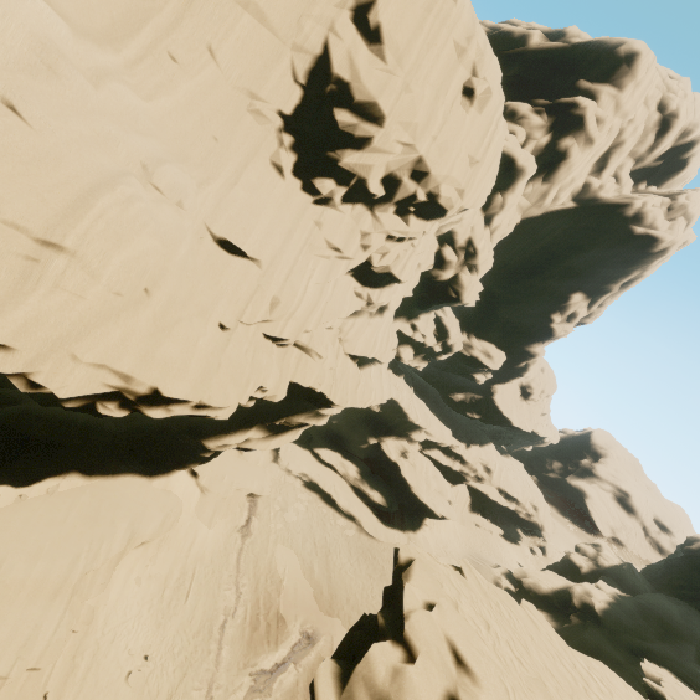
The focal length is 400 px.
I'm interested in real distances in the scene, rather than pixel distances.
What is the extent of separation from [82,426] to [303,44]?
19.6 metres

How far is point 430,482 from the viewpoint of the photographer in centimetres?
3899

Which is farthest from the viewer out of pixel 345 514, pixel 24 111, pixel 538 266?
pixel 538 266

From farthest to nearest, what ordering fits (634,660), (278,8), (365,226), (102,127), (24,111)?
(634,660), (365,226), (278,8), (102,127), (24,111)

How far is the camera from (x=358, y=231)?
657 inches

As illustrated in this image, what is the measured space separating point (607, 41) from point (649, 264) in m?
20.7

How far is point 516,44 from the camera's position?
31566mm

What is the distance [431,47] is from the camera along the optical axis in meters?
16.2

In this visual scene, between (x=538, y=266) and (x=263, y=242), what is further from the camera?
(x=538, y=266)

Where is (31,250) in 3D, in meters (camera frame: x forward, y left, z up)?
(6.18, 4.88, 1.52)

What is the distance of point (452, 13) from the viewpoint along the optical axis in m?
16.5

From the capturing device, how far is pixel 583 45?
30.6 metres

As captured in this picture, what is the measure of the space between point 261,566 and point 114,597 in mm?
9037

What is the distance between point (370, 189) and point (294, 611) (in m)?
25.0

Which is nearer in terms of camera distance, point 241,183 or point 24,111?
point 24,111

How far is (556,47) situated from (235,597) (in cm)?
4486

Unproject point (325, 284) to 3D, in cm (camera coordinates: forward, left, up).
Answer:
(1609, 97, 260)

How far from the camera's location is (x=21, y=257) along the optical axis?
6.19 metres

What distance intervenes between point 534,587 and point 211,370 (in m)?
34.2

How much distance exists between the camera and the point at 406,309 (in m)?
30.7

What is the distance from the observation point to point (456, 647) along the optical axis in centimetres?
726

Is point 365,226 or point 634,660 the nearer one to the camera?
point 365,226

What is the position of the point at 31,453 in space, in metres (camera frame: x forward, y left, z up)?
(19.27, 15.44, -5.06)
